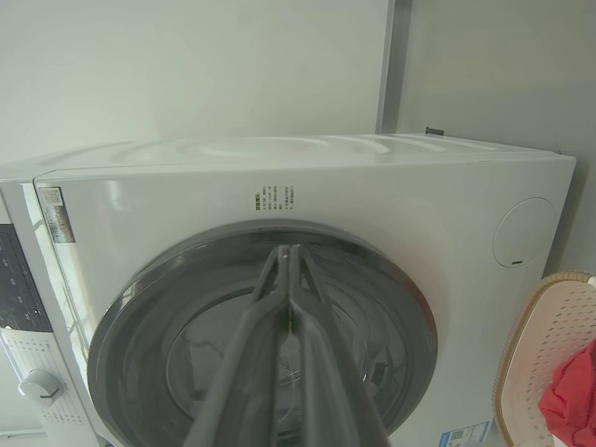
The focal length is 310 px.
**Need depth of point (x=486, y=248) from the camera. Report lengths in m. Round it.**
0.43

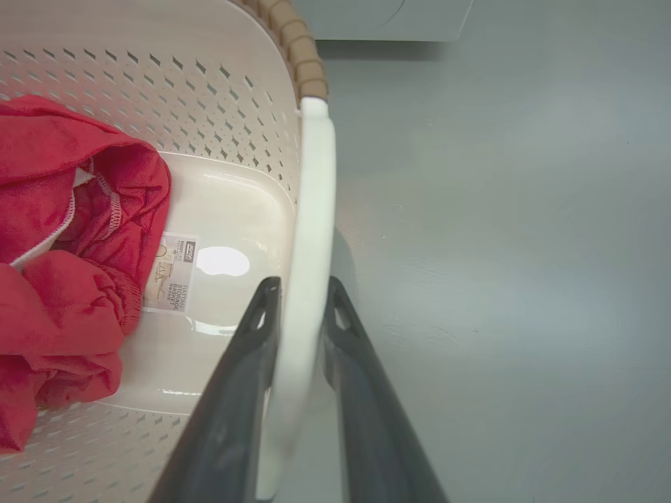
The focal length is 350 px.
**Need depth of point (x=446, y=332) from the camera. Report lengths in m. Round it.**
0.23

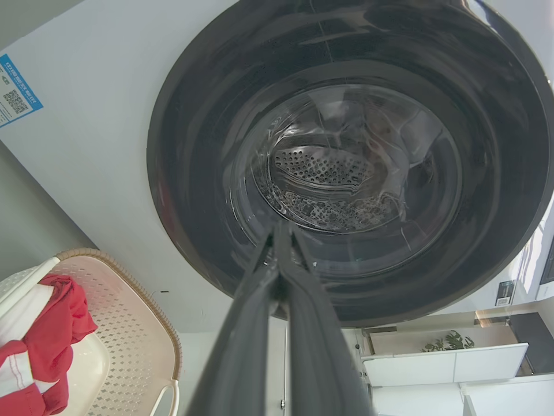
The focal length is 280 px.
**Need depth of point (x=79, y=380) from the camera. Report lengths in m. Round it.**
0.46

